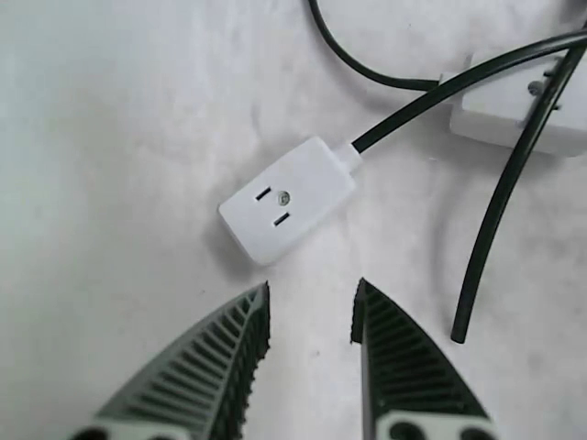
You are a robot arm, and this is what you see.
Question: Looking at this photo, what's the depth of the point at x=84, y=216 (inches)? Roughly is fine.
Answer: 6 inches.

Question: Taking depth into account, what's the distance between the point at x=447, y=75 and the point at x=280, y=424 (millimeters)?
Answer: 134 millimeters or so.

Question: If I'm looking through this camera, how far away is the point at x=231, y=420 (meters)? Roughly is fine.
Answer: Maybe 0.09 meters.

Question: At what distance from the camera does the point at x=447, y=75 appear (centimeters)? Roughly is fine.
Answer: About 14 centimeters from the camera.

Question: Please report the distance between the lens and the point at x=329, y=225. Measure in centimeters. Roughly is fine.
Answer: Its depth is about 15 centimeters.

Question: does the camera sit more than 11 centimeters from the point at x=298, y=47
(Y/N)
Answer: Y

